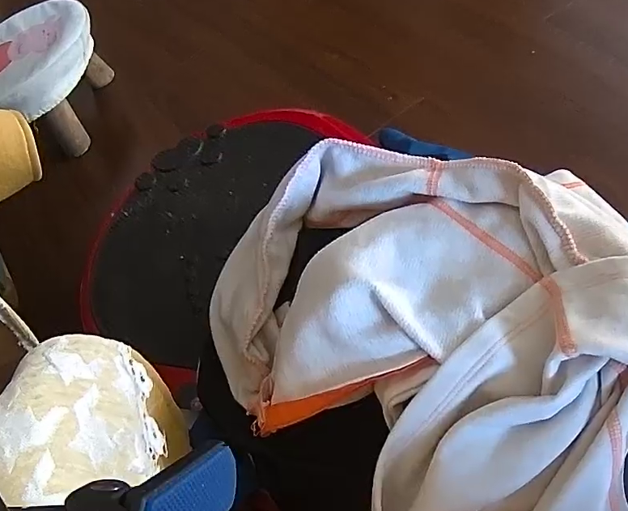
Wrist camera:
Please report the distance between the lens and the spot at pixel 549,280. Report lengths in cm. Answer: 38 centimeters.
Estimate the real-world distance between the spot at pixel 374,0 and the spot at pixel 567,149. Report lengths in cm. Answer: 53 centimeters.
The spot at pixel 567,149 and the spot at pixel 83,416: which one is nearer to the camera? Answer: The spot at pixel 83,416.
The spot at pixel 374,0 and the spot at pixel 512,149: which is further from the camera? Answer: The spot at pixel 374,0.
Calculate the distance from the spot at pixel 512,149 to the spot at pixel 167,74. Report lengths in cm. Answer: 69 centimeters.
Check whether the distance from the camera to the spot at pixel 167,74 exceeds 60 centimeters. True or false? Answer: True.
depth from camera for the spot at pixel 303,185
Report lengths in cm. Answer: 51 centimeters.
